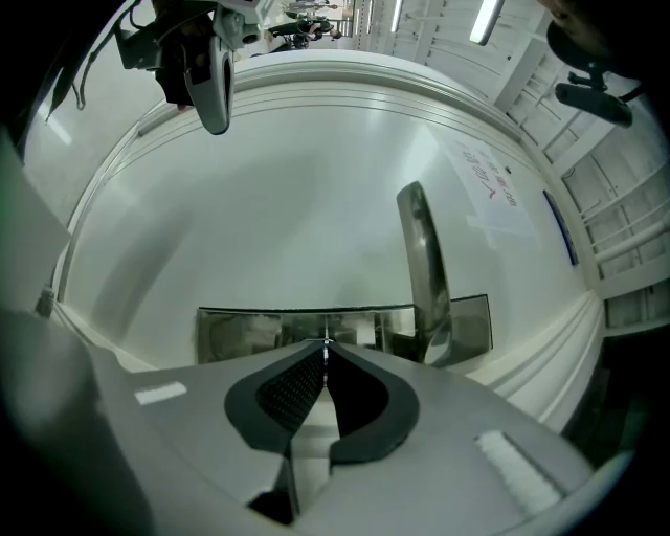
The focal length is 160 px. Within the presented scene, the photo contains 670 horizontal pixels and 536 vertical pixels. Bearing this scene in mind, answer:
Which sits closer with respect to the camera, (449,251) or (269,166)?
(449,251)

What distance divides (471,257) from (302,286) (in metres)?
0.216

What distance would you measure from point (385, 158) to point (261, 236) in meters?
0.218

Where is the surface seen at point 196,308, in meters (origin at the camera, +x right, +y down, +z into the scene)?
(-0.148, 0.048, 0.136)

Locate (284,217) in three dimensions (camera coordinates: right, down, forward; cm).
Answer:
(-5.7, -5.4, 17.5)

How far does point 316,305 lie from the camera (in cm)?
14.6

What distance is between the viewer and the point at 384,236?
0.172 m

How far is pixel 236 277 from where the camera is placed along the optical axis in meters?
0.150

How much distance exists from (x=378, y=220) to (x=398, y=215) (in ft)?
0.095

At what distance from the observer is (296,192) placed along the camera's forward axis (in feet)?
0.614

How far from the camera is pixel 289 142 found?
221 mm

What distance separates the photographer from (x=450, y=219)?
0.186 meters

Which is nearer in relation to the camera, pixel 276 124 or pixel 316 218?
pixel 316 218

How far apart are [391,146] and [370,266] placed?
0.749ft

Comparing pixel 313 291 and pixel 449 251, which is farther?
pixel 449 251

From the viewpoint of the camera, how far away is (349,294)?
151mm

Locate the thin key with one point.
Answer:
(327, 339)

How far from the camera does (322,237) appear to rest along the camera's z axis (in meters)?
0.169
